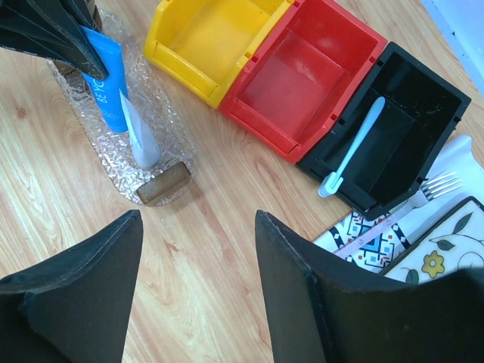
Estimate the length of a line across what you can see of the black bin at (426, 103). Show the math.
Actual span ≈ 18.7 cm
Opposite edges: (342, 197), (436, 73)
Span in the image = sqrt((436 - 342)^2 + (197 - 73)^2) = 156 px
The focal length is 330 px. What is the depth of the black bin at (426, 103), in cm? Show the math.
Distance = focal length * actual span / span in the image = 330 * 18.7 / 156 = 39.6 cm
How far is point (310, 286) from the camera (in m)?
0.074
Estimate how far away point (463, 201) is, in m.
0.426
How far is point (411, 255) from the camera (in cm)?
41.4
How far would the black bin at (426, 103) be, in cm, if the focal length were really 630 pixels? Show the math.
Distance = focal length * actual span / span in the image = 630 * 18.7 / 156 = 75.5 cm
